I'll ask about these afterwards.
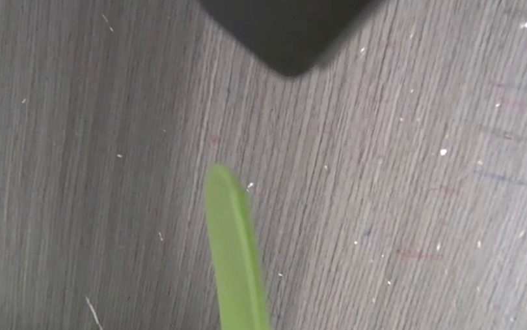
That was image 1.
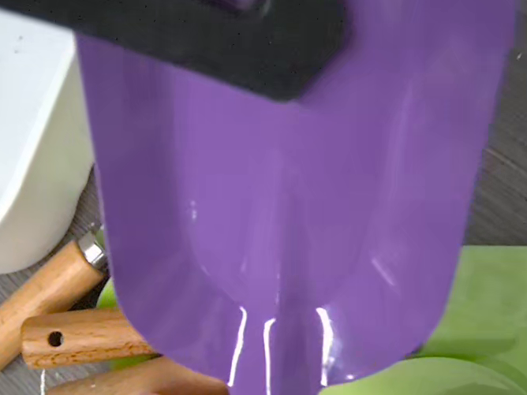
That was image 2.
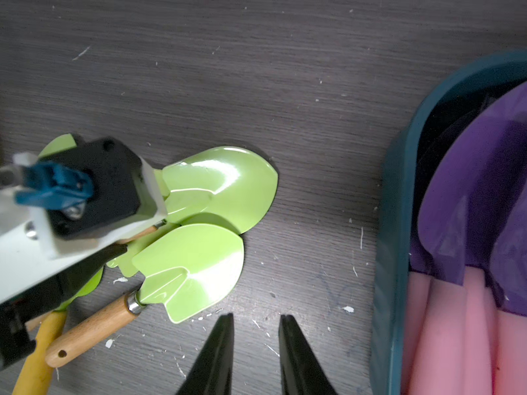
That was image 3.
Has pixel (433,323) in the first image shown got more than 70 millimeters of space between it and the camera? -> yes
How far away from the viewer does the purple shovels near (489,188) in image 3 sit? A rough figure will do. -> approx. 131 millimeters
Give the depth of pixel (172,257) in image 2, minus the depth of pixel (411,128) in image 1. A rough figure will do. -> -65 millimeters
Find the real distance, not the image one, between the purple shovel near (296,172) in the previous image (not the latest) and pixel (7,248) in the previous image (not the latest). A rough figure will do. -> approx. 183 millimeters
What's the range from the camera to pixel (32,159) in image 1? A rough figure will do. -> approx. 235 millimeters
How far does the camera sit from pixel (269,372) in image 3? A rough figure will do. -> approx. 192 millimeters
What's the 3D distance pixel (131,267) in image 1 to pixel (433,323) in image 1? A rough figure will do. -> approx. 144 millimeters
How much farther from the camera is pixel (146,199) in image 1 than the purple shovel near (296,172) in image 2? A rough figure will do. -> 111 millimeters
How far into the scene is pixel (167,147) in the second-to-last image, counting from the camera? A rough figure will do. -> approx. 103 millimeters
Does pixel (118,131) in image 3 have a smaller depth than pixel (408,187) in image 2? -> no
